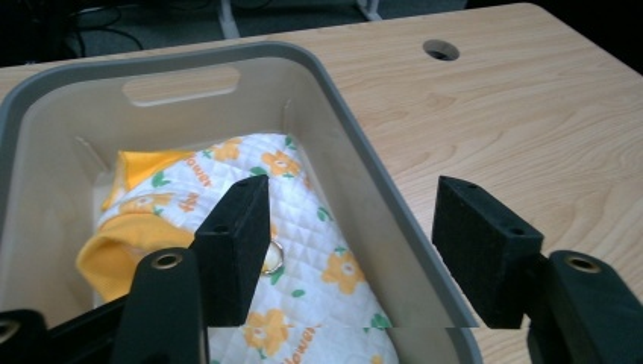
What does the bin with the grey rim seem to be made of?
It seems to be made of plastic.
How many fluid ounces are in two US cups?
There are 16 US fluid ounces in two US cups.
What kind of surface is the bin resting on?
A light wood-grain tabletop.
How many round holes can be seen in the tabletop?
There is one round hole in the tabletop.
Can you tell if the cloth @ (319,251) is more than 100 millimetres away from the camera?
Yep
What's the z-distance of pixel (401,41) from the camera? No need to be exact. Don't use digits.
Four hundred thirty-three millimetres
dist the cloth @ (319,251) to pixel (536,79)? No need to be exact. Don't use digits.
Three hundred eighty millimetres
